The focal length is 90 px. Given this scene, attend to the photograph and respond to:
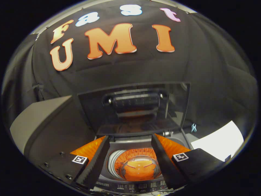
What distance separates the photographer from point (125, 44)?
52.5 cm

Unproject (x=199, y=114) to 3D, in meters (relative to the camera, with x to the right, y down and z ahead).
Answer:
(0.924, 0.249, 0.865)

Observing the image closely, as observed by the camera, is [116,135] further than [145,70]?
No

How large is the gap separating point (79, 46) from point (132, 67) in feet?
1.62

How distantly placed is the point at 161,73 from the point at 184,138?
55.8 centimetres

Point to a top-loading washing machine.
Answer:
[127,141]

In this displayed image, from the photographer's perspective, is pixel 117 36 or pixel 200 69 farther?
pixel 200 69

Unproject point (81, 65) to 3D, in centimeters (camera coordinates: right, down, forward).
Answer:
(-39.6, -29.8, 57.9)

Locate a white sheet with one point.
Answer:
(219, 144)

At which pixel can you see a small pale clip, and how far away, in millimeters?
(193, 127), 962 millimeters

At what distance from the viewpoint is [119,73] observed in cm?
63.2

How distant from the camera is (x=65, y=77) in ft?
2.01

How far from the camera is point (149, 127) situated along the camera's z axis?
0.34 m

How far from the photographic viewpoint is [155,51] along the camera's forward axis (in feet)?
1.82

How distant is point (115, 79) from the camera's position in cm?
65.4

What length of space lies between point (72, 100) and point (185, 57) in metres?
0.85

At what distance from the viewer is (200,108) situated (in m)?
0.82

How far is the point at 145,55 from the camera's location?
57.2 cm

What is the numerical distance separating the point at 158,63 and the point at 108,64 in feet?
1.23

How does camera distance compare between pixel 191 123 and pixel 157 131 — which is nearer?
pixel 157 131

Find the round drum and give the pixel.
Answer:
(138, 164)

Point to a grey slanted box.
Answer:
(37, 119)
